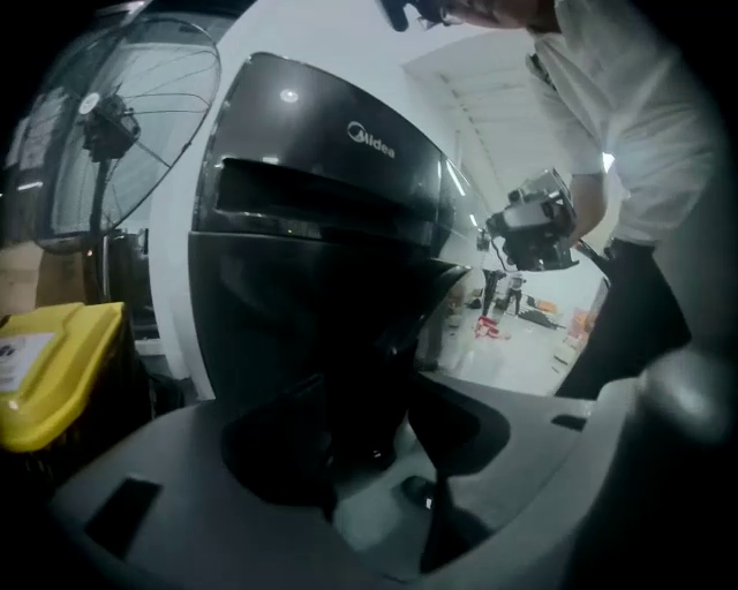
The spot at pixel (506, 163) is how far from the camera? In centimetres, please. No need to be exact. 213 cm
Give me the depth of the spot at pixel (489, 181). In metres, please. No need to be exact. 2.74 m
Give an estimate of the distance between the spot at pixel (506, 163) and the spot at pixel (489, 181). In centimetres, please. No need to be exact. 61 cm
